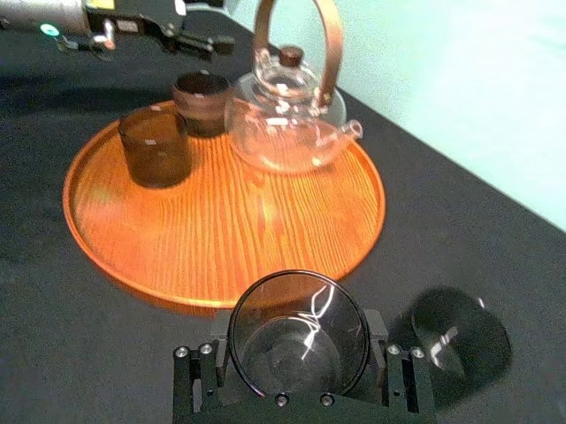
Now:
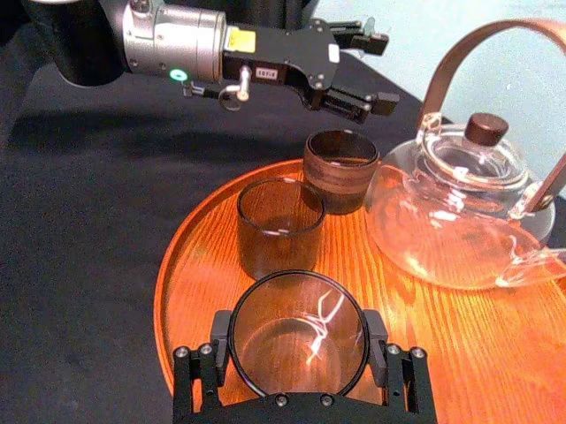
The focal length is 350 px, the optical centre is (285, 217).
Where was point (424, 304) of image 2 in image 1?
[270, 186]
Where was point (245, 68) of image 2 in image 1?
[107, 20]
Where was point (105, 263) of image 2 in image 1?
[15, 193]
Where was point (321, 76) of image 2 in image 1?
[170, 25]
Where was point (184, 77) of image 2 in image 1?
[55, 32]
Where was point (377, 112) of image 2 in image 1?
[220, 53]
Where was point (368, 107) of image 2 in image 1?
[211, 48]
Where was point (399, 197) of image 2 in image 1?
[246, 114]
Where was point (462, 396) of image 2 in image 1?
[292, 230]
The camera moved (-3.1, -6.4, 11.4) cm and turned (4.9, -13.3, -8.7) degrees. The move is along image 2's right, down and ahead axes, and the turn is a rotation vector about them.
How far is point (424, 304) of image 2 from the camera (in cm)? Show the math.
Match in image 1: (270, 186)
Lens distortion: small
Without the rotation = (270, 186) rotated by (-4.9, 13.3, 8.7) degrees = (354, 220)
Disparity in y = 220 - 304 = -84 px
Pixels from centre = 220 - 217 = 3 px
Depth = (focal length * move down - pixels from centre * move ahead) / disparity = (350 * (-6.4) - 3 * 11.4) / (-84) = (-2240 - 34.2) / (-84) = -2274.2 / (-84) = 27.1 cm
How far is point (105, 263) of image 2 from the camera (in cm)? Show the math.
Match in image 1: (15, 193)
Lens distortion: small
Without the rotation = (15, 193) rotated by (-4.9, 13.3, 8.7) degrees = (131, 195)
Disparity in y = 195 - 263 = -68 px
Pixels from centre = 195 - 217 = -22 px
Depth = (focal length * move down - pixels from centre * move ahead) / disparity = (350 * (-6.4) - (-22) * 11.4) / (-68) = (-2240 - (-250.8)) / (-68) = -1989.2 / (-68) = 29.3 cm
